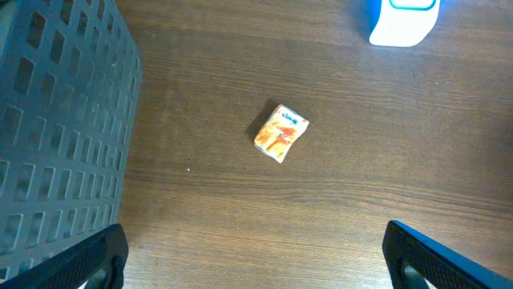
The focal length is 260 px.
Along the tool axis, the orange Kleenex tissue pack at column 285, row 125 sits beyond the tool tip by 30 cm.
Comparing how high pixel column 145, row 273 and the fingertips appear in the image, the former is lower.
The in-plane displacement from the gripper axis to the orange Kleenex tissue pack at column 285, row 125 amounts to 4 cm to the right and 8 cm down.
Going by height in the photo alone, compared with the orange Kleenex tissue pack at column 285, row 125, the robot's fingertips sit lower.
